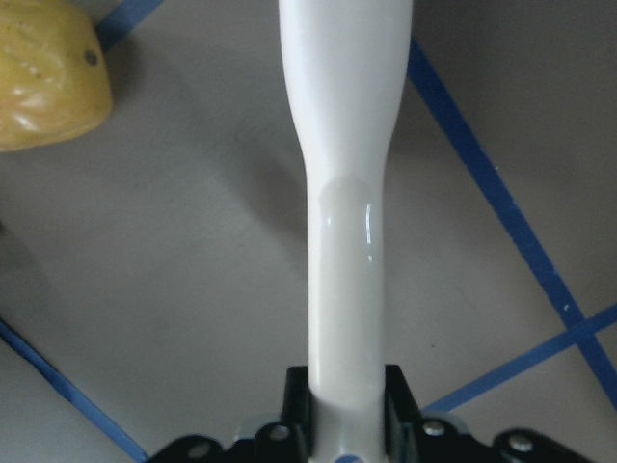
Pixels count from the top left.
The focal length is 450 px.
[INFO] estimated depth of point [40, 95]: 156 mm
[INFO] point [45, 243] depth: 211 mm
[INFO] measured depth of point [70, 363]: 234 mm
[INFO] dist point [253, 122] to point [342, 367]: 109 mm
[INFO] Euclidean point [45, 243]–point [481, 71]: 210 mm
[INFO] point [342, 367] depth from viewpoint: 133 mm
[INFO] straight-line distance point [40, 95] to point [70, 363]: 145 mm
